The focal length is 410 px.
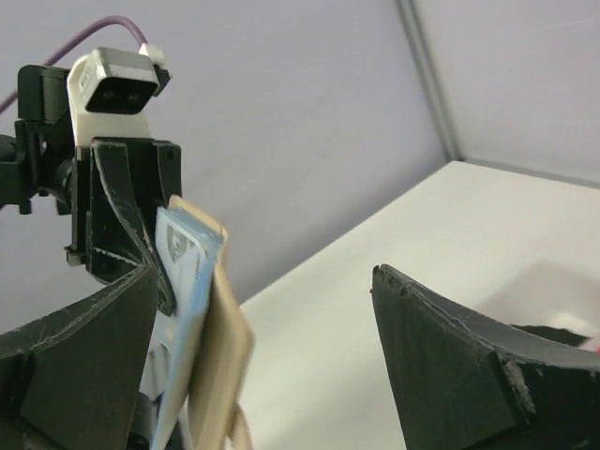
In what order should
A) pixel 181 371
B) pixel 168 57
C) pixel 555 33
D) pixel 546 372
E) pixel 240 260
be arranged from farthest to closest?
1. pixel 240 260
2. pixel 168 57
3. pixel 555 33
4. pixel 181 371
5. pixel 546 372

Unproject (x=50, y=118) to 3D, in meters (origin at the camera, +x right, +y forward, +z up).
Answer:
(-0.204, 0.314, 0.087)

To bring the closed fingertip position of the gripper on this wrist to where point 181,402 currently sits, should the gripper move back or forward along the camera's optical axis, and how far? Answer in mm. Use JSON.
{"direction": "forward", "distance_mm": 45}

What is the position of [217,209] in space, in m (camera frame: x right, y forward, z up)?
(-0.157, 0.764, 0.030)

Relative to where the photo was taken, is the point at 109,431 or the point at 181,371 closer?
the point at 109,431

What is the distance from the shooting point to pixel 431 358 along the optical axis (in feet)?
0.318

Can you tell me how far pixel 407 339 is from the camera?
0.113 meters

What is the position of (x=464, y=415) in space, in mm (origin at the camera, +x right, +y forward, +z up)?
(32, 81, -37)

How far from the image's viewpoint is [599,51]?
0.558 meters

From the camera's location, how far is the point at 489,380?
7.2 cm

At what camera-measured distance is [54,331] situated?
3.20 inches

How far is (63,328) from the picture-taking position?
83mm

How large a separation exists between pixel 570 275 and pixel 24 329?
51.0 cm

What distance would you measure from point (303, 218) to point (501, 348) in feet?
2.506

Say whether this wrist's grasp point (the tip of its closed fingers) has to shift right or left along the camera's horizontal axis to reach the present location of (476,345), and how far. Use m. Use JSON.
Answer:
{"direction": "right", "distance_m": 0.047}

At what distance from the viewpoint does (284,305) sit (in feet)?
2.403

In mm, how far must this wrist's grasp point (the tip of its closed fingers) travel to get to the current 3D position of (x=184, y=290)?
116

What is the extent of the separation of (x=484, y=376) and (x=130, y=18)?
0.713m

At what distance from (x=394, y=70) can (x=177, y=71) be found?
1.382 feet

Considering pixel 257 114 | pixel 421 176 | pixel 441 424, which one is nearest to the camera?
pixel 441 424

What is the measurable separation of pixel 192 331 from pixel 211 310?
0.014 m

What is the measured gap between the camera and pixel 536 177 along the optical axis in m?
0.726

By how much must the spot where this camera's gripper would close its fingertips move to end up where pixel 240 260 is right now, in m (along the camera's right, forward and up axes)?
(-0.108, 0.663, -0.054)

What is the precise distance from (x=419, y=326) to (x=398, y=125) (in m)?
0.807

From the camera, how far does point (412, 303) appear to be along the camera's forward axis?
4.32 inches

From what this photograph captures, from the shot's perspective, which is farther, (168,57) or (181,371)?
(168,57)

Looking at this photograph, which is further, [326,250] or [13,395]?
[326,250]
